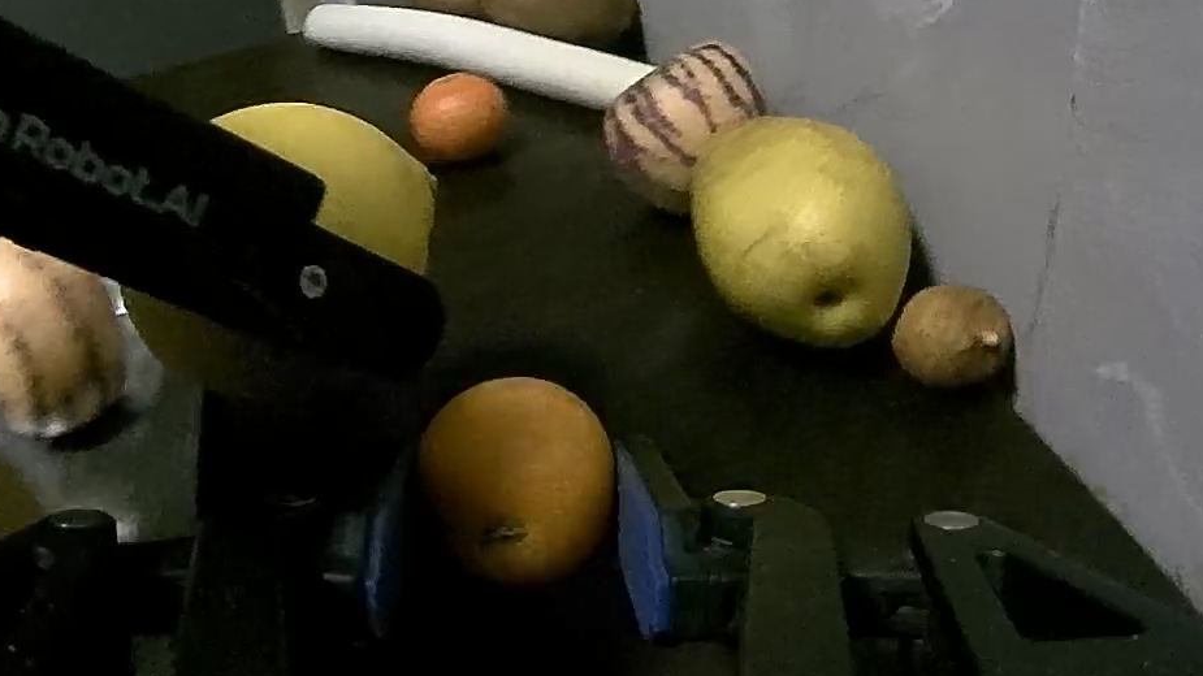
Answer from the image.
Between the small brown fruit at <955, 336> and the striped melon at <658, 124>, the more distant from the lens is the striped melon.
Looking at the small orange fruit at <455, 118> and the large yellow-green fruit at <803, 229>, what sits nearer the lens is the large yellow-green fruit.
